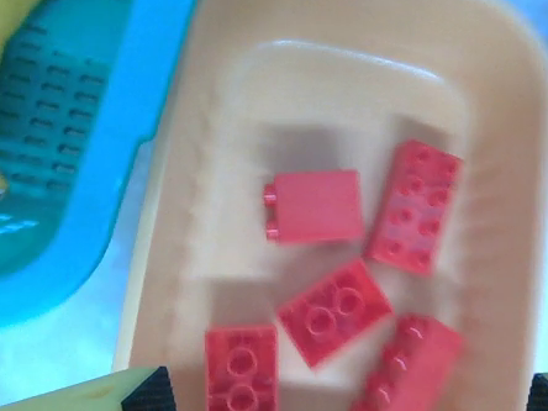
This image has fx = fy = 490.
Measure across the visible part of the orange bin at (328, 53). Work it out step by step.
Physical size ≈ 16.1 cm
Edge pixels: (144, 215), (539, 258)
Size in the image = √((539 - 144)² + (258 - 215)²) = 397 px
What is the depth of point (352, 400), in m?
0.244
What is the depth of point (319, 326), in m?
0.224
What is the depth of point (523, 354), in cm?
20.5
